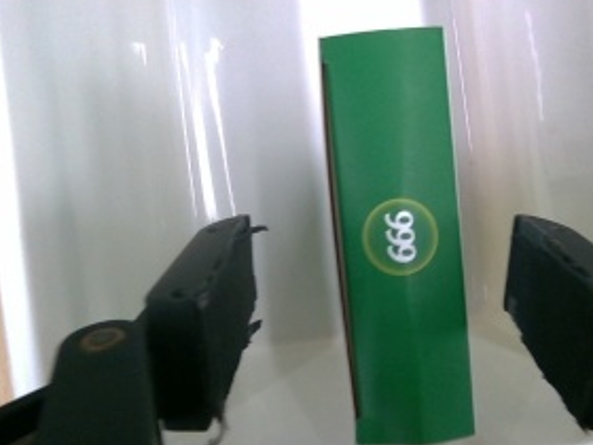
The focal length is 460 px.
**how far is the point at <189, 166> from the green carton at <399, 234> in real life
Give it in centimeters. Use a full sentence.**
Measured in 3D, the distance from the green carton at <399, 234> to the point at <189, 166> is 17.1 cm.

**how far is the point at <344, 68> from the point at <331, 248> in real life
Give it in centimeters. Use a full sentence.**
Measured in 3D, the distance from the point at <331, 248> to the point at <344, 68> is 15.4 cm.

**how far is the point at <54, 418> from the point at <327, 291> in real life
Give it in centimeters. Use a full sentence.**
Measured in 3D, the distance from the point at <327, 291> to the point at <54, 418> is 19.3 cm.

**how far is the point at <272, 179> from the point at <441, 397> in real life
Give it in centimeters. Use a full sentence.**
Measured in 3D, the distance from the point at <441, 397> to the point at <272, 179> is 16.4 cm.

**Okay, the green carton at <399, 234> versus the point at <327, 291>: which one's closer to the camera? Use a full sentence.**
When the green carton at <399, 234> and the point at <327, 291> are compared by distance to the camera, the closer is the green carton at <399, 234>.

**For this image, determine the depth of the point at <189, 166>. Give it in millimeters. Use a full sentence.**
Looking through the camera, the point at <189, 166> is about 248 mm away.

